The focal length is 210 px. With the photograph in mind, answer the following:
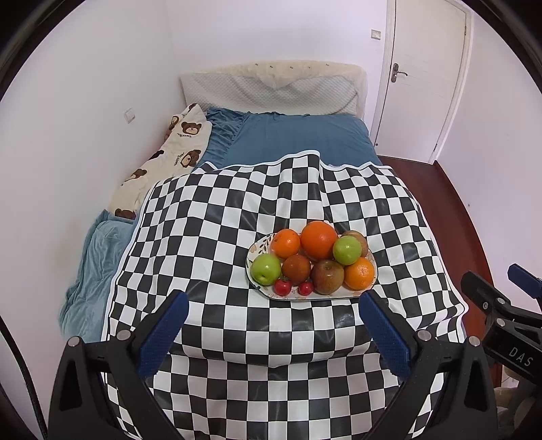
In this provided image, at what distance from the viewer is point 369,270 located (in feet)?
1.192

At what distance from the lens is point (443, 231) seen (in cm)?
131.0

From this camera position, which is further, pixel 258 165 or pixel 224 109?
pixel 224 109

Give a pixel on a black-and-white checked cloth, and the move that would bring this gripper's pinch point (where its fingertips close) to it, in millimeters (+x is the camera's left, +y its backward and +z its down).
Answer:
[217,217], offset (117, -309, -61)

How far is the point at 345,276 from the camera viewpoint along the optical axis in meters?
0.373

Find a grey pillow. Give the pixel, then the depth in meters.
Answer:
(271, 91), 1.416 meters

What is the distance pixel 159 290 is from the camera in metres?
0.355

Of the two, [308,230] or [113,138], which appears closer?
[308,230]

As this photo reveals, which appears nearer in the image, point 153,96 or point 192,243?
point 192,243

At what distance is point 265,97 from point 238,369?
5.771ft

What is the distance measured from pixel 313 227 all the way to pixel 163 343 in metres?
0.356

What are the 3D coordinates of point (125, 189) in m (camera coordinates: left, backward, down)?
(0.798, -0.921, -0.221)

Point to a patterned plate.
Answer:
(254, 250)

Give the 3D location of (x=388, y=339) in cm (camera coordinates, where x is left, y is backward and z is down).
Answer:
(-5.4, -7.6, 5.1)

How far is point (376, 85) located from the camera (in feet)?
4.286

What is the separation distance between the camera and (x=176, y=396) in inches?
11.00

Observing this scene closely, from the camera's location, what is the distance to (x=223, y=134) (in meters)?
1.352

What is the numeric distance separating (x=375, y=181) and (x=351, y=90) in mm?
1335

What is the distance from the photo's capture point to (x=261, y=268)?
363mm

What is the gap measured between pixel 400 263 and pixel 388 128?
1.847 m

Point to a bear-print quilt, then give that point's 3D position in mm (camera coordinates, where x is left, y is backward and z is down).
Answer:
(163, 159), at (684, -1131, -440)
